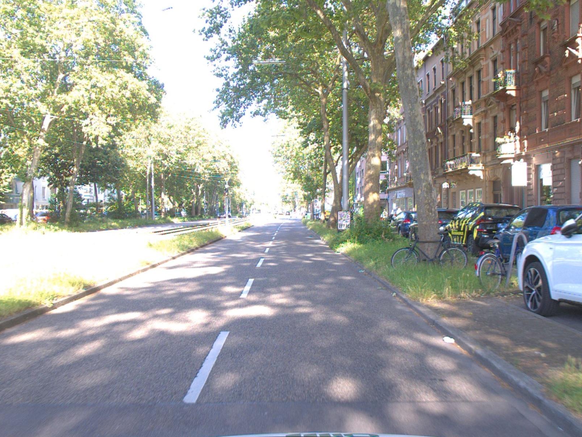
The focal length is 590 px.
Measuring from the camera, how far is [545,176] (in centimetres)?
3128

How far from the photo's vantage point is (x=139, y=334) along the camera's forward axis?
7.59 m

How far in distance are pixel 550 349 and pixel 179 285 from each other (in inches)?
322

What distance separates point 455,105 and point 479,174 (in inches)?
352

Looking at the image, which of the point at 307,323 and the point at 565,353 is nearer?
the point at 565,353

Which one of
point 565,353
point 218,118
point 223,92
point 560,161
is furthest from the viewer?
point 218,118

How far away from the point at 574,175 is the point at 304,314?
23.7m

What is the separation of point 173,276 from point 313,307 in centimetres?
554

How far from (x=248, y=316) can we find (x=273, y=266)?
8148mm

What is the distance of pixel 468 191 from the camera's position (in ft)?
144

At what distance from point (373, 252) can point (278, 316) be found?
8.81 m

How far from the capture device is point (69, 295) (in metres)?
10.1

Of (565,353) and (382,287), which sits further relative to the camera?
(382,287)

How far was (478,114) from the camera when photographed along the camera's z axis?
40.5 m

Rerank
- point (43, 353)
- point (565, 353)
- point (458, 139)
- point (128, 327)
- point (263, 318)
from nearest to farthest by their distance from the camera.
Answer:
point (565, 353)
point (43, 353)
point (128, 327)
point (263, 318)
point (458, 139)

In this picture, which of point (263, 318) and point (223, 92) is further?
point (223, 92)

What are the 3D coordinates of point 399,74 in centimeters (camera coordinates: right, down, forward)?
(254, -319, 1362)

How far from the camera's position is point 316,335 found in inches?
292

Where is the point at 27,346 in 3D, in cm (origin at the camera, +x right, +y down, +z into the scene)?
(-306, 141, 688)

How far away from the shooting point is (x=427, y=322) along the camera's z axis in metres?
8.31

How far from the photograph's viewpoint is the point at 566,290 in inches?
290

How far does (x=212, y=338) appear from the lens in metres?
7.33

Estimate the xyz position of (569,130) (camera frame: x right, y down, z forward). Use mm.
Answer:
(13449, -4034, 28059)
